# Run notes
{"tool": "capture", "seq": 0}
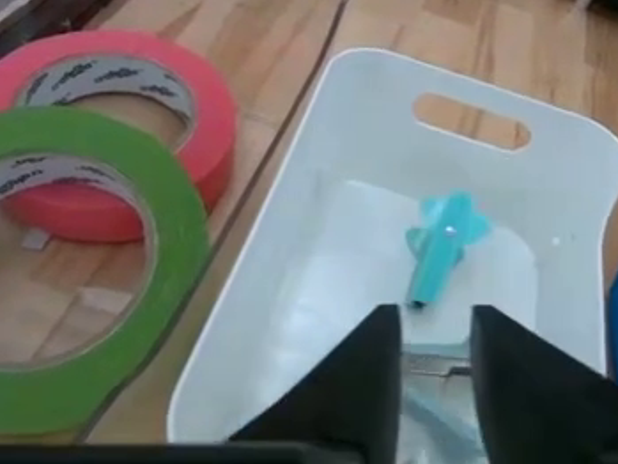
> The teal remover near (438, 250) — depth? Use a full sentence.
The range from the camera to the teal remover near (438, 250) is 249 millimetres.
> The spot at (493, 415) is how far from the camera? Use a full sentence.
Seen from the camera, the spot at (493, 415) lies at a depth of 86 millimetres.
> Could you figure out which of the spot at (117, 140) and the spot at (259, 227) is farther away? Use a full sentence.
Of the two, the spot at (117, 140) and the spot at (259, 227), the farther is the spot at (117, 140).
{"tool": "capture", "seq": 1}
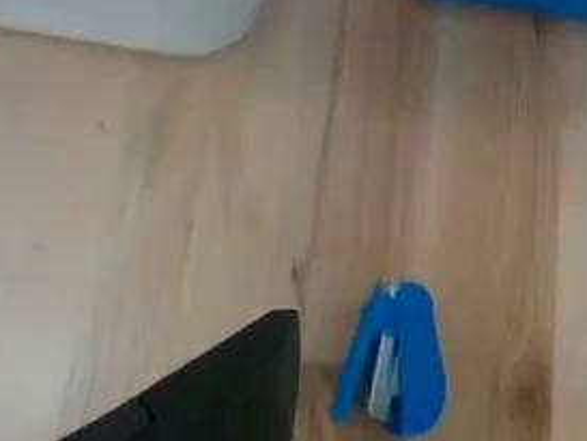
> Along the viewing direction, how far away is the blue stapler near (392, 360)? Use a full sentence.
The camera is separated from the blue stapler near (392, 360) by 180 millimetres.
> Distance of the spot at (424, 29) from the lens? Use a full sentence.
The camera is separated from the spot at (424, 29) by 219 millimetres.
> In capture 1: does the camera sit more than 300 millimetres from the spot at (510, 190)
No
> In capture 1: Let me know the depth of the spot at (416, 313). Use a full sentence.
The distance from the camera to the spot at (416, 313) comes out to 181 millimetres.
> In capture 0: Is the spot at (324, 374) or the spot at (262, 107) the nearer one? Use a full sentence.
The spot at (324, 374) and the spot at (262, 107) differ in depth, and the closer of them is the spot at (324, 374).
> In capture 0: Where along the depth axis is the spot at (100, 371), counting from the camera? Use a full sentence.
The depth of the spot at (100, 371) is 204 millimetres.
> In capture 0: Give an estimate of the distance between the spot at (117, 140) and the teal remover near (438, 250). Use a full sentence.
The actual distance between the spot at (117, 140) and the teal remover near (438, 250) is close to 142 millimetres.
